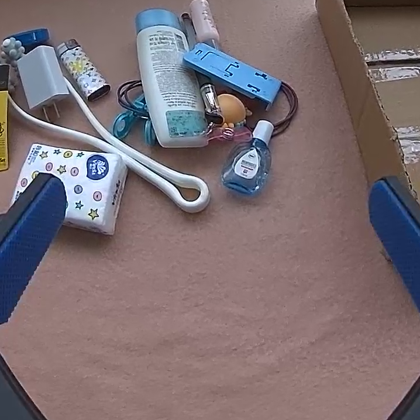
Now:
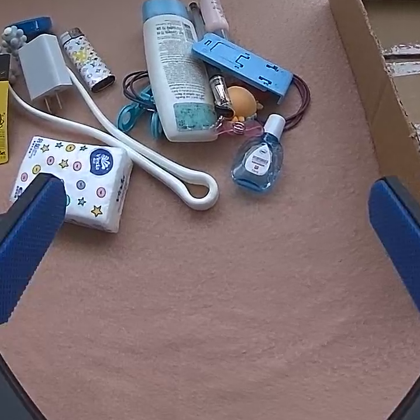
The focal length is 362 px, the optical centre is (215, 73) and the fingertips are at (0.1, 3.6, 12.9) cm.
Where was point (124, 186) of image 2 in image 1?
[119, 190]
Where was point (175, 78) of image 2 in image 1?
[167, 86]
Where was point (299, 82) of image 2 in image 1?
[287, 89]
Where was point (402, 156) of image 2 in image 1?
[385, 159]
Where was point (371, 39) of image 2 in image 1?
[355, 47]
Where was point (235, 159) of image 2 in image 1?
[225, 164]
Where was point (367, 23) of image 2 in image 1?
[351, 31]
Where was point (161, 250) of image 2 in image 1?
[155, 251]
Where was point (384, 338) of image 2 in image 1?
[371, 335]
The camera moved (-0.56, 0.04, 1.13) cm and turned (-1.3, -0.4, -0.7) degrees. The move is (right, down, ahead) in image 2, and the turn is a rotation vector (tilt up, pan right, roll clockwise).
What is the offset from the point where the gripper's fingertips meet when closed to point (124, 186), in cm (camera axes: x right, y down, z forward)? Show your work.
In image 1: (119, 190)
Lens distortion: too large to triangulate
Depth ~ 22.7 cm
Right of the camera ~ -6.1 cm
Down from the camera ~ 7.5 cm
Offset = (right, down, depth) - fingertips = (-6.1, 7.5, 22.7) - (0.1, 3.6, 12.9) = (-6.2, 3.9, 9.8) cm
Would the fingertips close on that exact spot? no
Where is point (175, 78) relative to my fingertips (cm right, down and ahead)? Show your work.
In image 1: (167, 86)
Lens distortion: small
Corrected for the turn = (167, 86) rotated by (1.3, 0.4, 0.7) degrees = (169, 77)
Disparity in x = 169 - 175 = -6 px, too small to triangulate
Depth ~ 25.4 cm
Right of the camera = (x - centre x) * depth / focal length = (175 - 215) * 25.4 / 362 = -2.8 cm
Down from the camera = (y - centre y) * depth / focal length = (78 - 73) * 25.4 / 362 = 0.4 cm
Offset = (right, down, depth) - fingertips = (-2.8, 0.4, 25.4) - (0.1, 3.6, 12.9) = (-2.9, -3.2, 12.5) cm
Would the fingertips close on that exact spot? no
